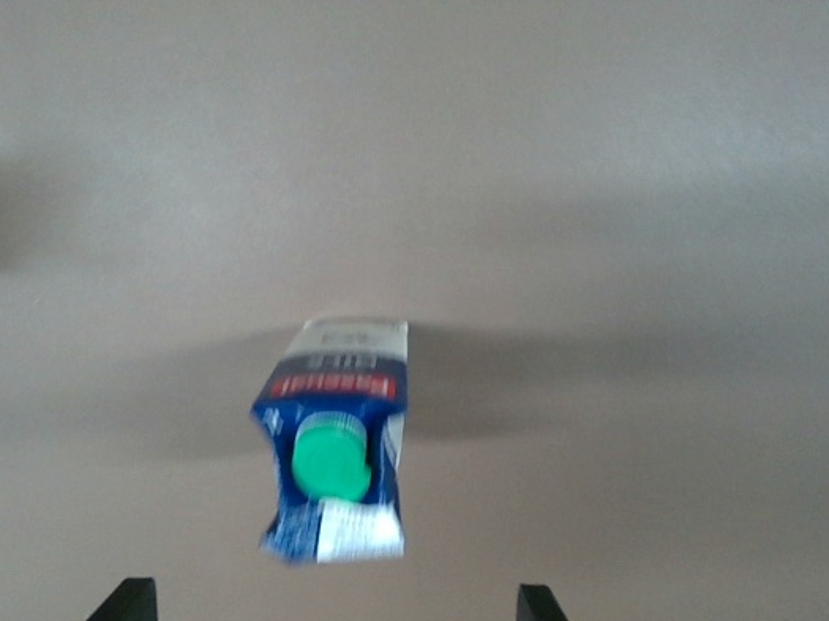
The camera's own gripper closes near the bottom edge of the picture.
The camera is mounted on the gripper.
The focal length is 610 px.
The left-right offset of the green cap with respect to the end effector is 1 cm to the left.
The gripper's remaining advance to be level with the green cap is 9 cm.
